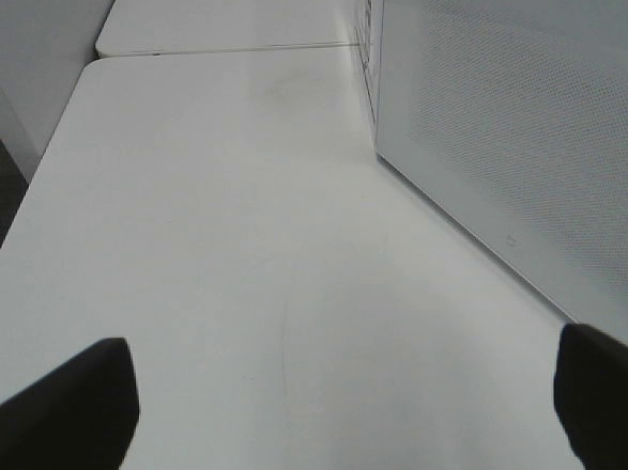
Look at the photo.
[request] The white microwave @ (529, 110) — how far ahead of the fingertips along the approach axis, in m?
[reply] 0.260
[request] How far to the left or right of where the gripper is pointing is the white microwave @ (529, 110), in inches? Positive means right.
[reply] 5.2
